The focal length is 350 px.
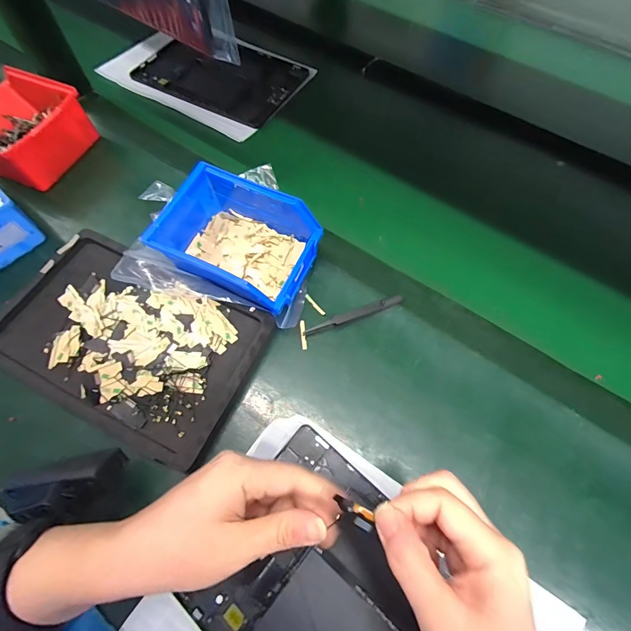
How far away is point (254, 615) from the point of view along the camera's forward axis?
0.276 m

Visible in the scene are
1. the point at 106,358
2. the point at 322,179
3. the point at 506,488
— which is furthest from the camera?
the point at 322,179

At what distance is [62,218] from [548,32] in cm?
92.3

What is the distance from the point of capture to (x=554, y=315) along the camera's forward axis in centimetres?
39.2

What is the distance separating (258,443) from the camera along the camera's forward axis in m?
0.319

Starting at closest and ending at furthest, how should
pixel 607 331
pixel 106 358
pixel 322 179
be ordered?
1. pixel 106 358
2. pixel 607 331
3. pixel 322 179

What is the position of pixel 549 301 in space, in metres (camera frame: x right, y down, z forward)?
(0.278, -0.017, 0.403)

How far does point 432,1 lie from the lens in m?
0.713

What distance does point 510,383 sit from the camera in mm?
342

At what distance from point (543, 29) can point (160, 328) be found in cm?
88.9

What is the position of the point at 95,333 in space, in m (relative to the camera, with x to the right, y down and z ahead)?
(-0.220, 0.017, 0.358)

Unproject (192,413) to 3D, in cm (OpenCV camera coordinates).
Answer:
(-11.2, 8.8, 32.7)

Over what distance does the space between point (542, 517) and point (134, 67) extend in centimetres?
85.5

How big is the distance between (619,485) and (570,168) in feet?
1.373

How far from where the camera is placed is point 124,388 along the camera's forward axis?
336mm

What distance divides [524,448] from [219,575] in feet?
0.914

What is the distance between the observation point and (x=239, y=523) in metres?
0.204

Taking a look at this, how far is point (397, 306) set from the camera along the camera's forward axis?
0.373 meters

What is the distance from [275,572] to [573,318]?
396mm

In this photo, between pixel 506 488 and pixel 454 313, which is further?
pixel 454 313

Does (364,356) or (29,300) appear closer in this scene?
(364,356)

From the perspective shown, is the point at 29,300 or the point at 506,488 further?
the point at 29,300

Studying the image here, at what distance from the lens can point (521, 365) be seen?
1.154ft
